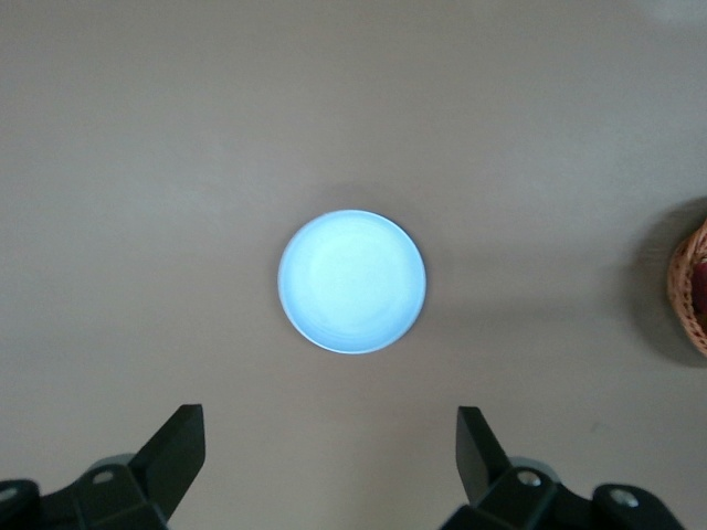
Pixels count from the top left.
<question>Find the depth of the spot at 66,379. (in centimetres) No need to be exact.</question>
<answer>63 cm</answer>
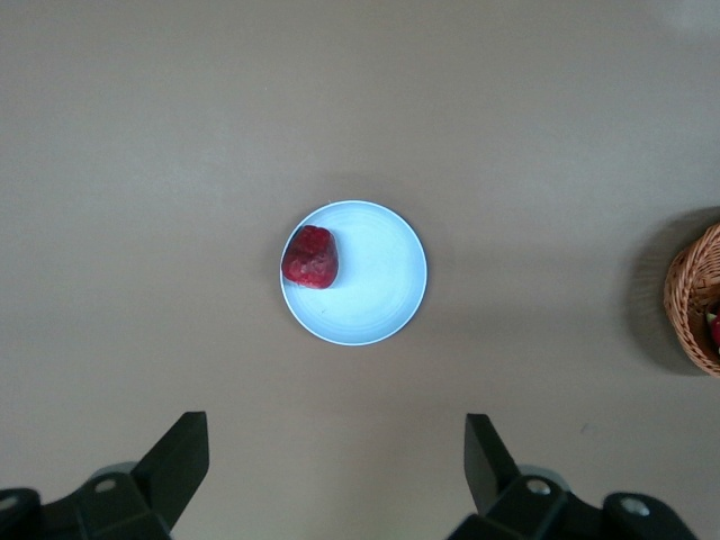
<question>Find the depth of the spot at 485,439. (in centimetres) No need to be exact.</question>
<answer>13 cm</answer>
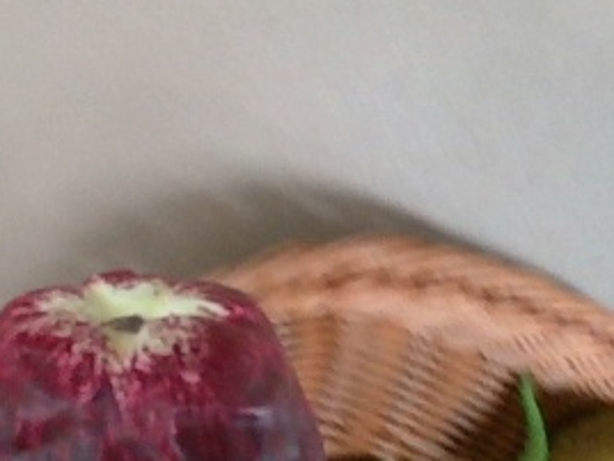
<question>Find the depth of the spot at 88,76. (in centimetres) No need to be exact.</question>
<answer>31 cm</answer>
